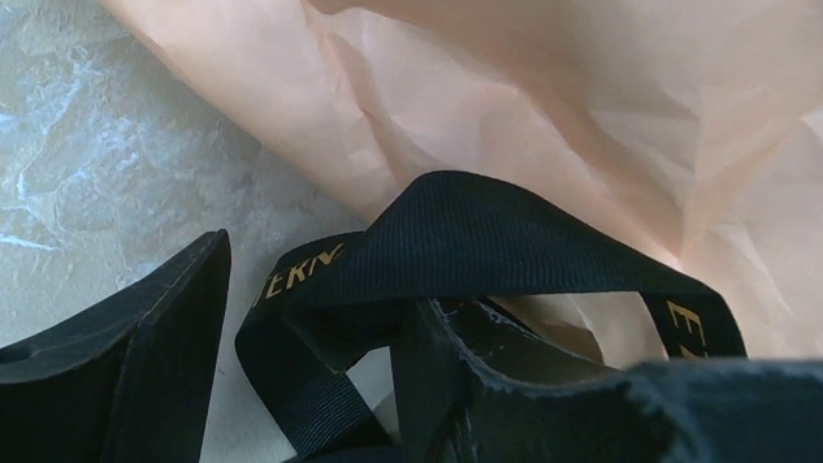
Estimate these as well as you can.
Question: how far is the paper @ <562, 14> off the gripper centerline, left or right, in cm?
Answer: right: 4.9 cm

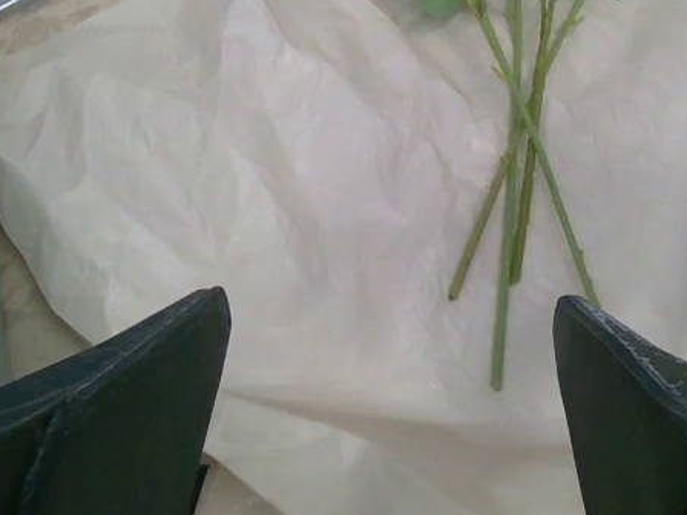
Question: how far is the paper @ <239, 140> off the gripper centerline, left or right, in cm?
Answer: left: 10.0 cm

